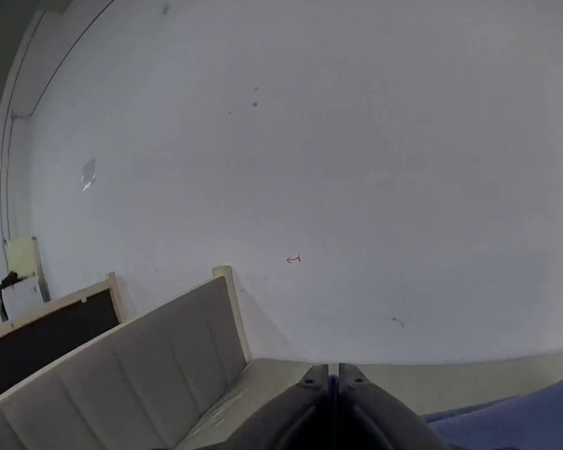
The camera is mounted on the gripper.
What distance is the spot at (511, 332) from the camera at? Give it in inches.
around 20.4 inches
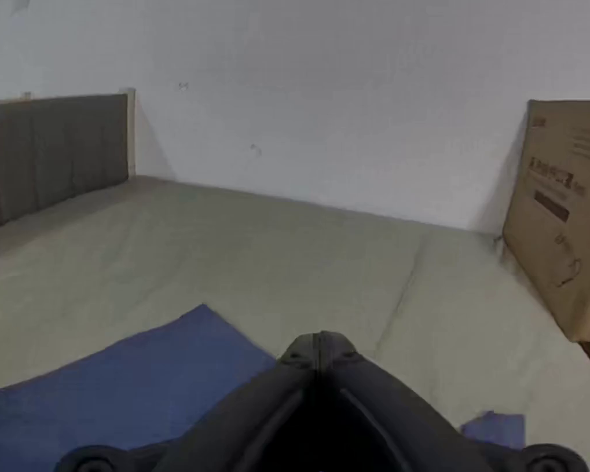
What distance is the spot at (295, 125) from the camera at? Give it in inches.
around 43.1 inches
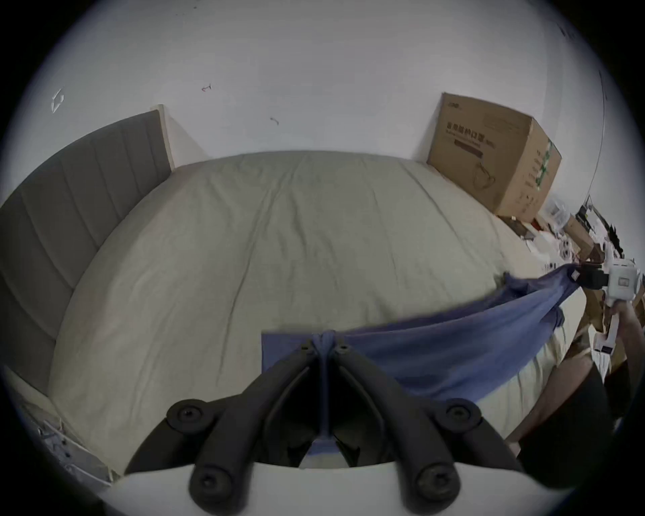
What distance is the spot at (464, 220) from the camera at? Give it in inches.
around 19.4 inches
